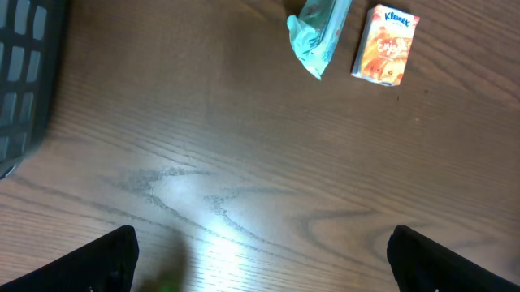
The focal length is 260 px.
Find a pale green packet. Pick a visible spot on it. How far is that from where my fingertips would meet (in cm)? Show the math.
Where the fingertips would meet: pixel (260, 239), depth ≈ 9.5 cm
Pale green packet: pixel (314, 27), depth ≈ 26.6 cm
Ahead = object depth − fingertip depth = 26.6 − 9.5 = 17.1 cm
Right of the fingertips ≈ 5.4 cm
Down from the fingertips ≈ -15.4 cm
Distance = √(ahead² + right² + down²) = √(17.1² + 5.4² + (-15.4)²) = 23.6 cm
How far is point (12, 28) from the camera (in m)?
0.192
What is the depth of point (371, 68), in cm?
28.2
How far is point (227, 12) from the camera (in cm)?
28.1
